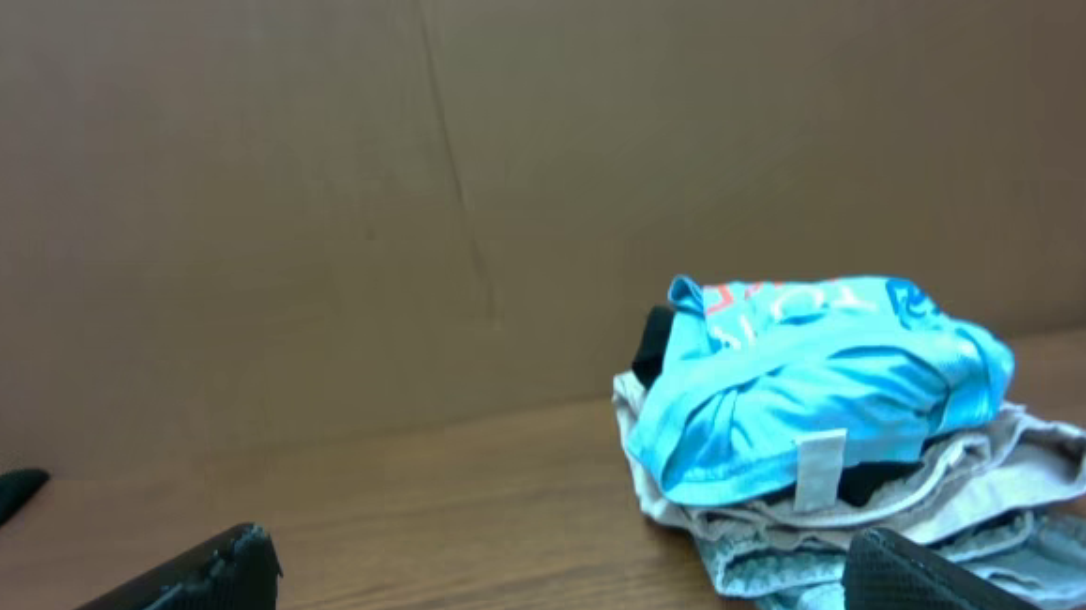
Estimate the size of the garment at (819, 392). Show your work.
Actual size ~ 19.8 cm
Edges: (652, 391), (1002, 394)
Size in pixels = sqrt((1002 - 652)**2 + (394 - 391)**2) = 350 px
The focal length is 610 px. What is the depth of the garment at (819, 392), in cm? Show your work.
Depth = focal length * actual size / size in pixels = 610 * 19.8 / 350 = 34.5 cm
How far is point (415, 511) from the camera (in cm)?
54.8
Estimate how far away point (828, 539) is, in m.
0.350
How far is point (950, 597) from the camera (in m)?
0.070
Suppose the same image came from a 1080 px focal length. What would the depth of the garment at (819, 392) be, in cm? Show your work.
Depth = focal length * actual size / size in pixels = 1080 * 19.8 / 350 = 61.1 cm
